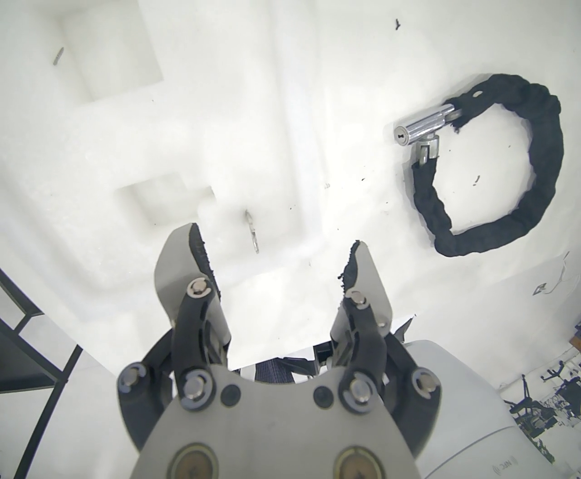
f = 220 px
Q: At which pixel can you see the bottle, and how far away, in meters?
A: There isn't a bottle in this view.
Q: distance from the point at (448, 431) to the point at (215, 426)?
A: Between the point at (448, 431) and the point at (215, 426), the distance is 0.446m.
Q: Could you estimate how far the keyhole is from the camera?
A: The camera's distance to the keyhole comes out to 0.176m.
